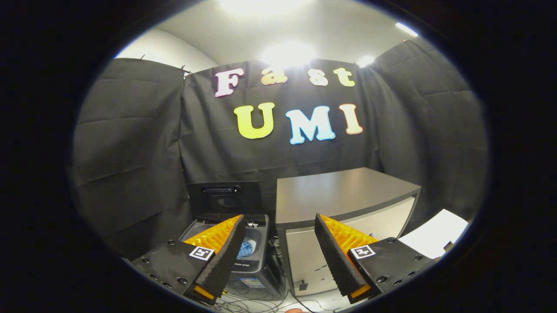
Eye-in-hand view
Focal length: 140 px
> what is distance of the spot at pixel (x=289, y=234) to the camera
A: 9.6 in
B: 40.2 in
C: 19.7 in
D: 82.1 in
A: 9.6 in
> Check which of the spot at pixel (x=330, y=126) and the spot at pixel (x=212, y=209) is farther from the camera.
A: the spot at pixel (x=330, y=126)
B: the spot at pixel (x=212, y=209)
A: the spot at pixel (x=330, y=126)
> How far does the spot at pixel (x=219, y=135) sit from the spot at pixel (x=342, y=213)?
A: 93.5 in
B: 61.5 in
C: 40.5 in
D: 26.7 in
C: 40.5 in
> Depth of the spot at pixel (x=342, y=213) from the viewer?
A: 35.7 in
B: 9.8 in
C: 18.7 in
B: 9.8 in
